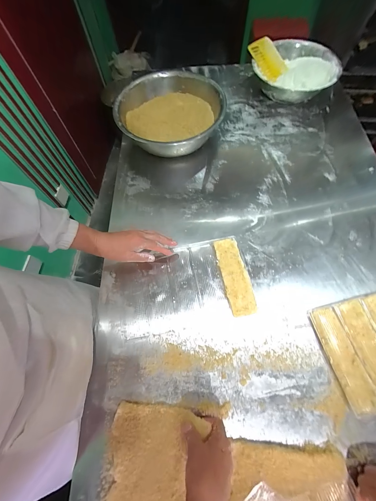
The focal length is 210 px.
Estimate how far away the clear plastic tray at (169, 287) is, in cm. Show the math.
Edge pixels: (116, 299), (248, 272)
Actual span ~ 32.3 cm
Span in pixels = sqrt((248 - 116)**2 + (299 - 272)**2) = 135 px
Depth = focal length * actual span / span in pixels = 210 * 32.3 / 135 = 50.2 cm
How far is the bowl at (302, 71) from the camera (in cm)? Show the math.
Edge pixels: (253, 71), (342, 71)
Actual span ~ 31.0 cm
Span in pixels = 342 - 253 = 89 px
Depth = focal length * actual span / span in pixels = 210 * 31.0 / 89 = 73.1 cm
